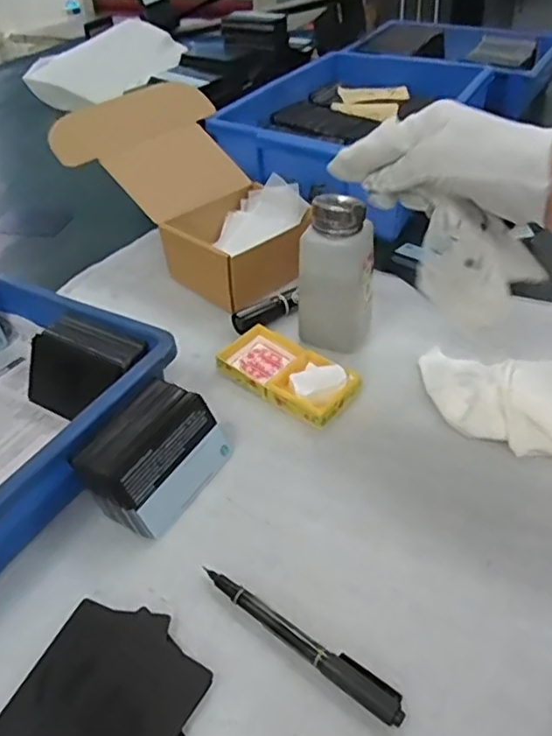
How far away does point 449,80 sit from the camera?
829 millimetres

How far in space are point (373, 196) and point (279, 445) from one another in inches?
7.37

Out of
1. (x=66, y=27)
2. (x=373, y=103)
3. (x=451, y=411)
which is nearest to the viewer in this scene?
(x=451, y=411)

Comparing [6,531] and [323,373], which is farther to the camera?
[323,373]

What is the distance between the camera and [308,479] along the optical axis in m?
0.41

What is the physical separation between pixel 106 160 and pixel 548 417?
0.46 m

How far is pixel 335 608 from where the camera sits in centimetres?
34.9

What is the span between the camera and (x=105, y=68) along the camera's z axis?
3.230ft

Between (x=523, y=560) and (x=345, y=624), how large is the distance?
115 millimetres

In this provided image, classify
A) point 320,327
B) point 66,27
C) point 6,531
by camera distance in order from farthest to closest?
point 66,27
point 320,327
point 6,531

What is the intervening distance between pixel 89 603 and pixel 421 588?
0.19 metres

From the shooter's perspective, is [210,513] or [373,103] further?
[373,103]

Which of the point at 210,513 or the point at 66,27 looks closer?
the point at 210,513

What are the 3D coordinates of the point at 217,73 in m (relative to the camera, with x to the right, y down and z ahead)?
(-0.076, -0.381, 0.786)

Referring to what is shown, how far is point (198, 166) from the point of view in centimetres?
63.6

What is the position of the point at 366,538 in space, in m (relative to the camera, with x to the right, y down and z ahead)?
(0.056, 0.105, 0.379)

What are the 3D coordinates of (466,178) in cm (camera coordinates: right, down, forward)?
(11.7, -11.6, 37.2)

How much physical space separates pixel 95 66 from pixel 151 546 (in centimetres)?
87.2

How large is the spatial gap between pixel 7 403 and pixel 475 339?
0.38 m

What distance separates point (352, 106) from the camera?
81.6 cm

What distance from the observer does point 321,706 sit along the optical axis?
1.027 ft

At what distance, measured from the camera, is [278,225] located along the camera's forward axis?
1.969 feet

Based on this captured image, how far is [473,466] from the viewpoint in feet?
1.37
